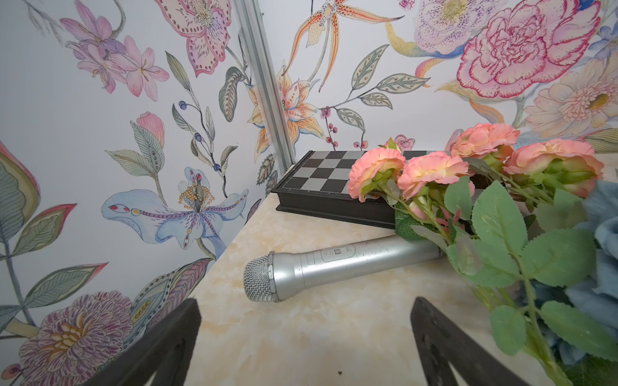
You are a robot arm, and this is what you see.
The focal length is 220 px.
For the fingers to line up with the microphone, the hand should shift 0.029 metres to the right.
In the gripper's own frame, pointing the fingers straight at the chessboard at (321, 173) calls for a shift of 0.027 metres to the right and 0.064 metres down.
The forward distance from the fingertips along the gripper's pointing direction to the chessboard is 0.291 metres.
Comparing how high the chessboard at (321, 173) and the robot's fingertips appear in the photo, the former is higher.
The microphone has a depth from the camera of 0.227 metres.
